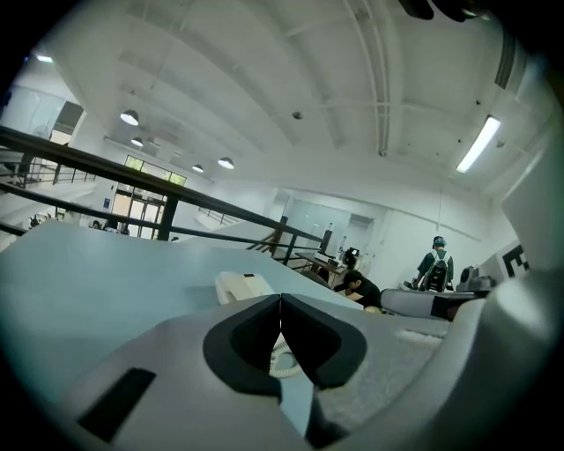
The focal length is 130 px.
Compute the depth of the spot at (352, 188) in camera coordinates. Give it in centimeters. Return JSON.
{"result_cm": 295}
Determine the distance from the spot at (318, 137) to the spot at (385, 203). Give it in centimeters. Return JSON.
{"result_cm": 252}
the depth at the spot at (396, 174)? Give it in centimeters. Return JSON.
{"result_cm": 241}
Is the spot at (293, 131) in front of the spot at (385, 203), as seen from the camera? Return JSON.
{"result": false}
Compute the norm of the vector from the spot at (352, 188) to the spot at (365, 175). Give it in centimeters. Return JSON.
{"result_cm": 44}
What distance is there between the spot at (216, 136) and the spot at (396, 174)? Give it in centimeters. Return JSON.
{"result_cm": 591}
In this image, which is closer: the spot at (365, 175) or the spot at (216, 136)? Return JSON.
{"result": "spot at (365, 175)"}
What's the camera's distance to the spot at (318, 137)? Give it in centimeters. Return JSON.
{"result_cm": 335}
